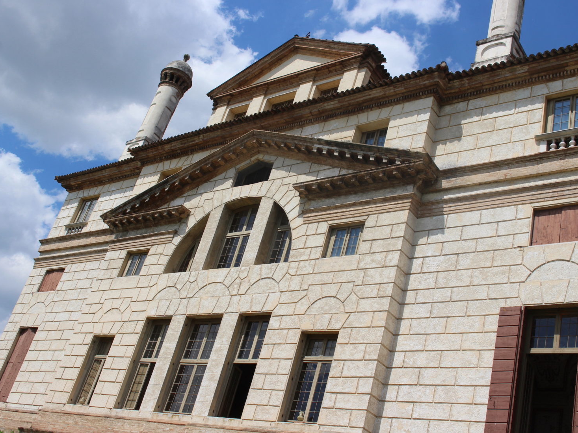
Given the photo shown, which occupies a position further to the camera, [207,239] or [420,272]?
[207,239]

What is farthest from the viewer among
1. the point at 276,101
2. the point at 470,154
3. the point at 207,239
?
the point at 276,101

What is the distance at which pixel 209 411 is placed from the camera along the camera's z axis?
55.4 ft

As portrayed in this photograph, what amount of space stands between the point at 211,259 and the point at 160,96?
14298mm

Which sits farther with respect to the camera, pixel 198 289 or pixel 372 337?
pixel 198 289

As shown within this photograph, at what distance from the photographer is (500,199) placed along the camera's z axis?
16192 millimetres

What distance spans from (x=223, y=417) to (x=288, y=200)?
651 centimetres

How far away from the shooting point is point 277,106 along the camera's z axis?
85.7 feet

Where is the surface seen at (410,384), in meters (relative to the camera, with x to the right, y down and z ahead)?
(2.70, 3.72, 14.70)

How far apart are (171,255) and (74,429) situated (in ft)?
19.7

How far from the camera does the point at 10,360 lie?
82.2 ft

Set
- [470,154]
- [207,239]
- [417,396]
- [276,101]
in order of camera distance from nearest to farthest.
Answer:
[417,396], [470,154], [207,239], [276,101]

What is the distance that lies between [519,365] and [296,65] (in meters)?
16.1

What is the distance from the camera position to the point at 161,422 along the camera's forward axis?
17321 mm

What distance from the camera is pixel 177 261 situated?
21.7 m

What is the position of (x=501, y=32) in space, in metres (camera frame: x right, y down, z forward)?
(6.76, -5.88, 21.14)

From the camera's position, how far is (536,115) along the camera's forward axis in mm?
17216

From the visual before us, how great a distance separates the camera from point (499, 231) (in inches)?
617

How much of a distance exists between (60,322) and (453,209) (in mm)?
15245

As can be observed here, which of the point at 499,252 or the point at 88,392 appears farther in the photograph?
the point at 88,392

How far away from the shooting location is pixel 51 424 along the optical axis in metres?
19.9

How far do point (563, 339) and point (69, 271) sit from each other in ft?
61.8

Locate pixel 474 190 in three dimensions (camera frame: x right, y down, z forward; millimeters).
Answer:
(4698, -664, 16798)
